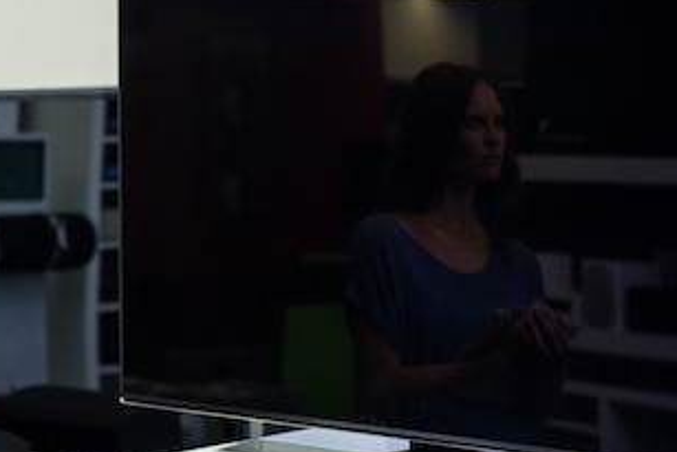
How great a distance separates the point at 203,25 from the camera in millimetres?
2886

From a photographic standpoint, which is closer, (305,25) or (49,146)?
(305,25)

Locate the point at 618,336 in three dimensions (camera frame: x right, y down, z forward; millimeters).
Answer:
(356, 141, 2463)

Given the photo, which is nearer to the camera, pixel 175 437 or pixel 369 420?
pixel 369 420

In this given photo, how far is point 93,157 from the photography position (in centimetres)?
359

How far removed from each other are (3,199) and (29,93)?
22cm

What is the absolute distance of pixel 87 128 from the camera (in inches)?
141

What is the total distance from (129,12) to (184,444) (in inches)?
34.1

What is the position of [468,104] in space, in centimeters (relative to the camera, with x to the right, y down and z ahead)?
(17, -16, 258)

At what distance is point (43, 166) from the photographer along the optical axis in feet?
12.0

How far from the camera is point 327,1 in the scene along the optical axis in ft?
8.94

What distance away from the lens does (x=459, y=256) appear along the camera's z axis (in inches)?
102

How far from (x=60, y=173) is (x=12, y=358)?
0.40 metres

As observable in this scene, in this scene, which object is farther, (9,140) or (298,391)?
(9,140)

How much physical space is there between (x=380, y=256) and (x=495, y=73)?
1.07 feet

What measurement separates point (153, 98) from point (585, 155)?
791 millimetres

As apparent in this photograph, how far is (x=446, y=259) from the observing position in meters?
2.62

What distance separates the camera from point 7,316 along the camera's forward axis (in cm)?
374

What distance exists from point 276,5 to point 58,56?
1254mm

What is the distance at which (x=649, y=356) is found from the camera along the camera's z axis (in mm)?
2439

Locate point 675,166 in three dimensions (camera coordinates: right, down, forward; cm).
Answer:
(41, -7, 239)
